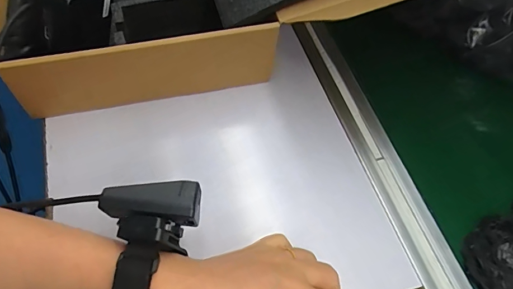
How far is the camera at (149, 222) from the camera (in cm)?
27.7
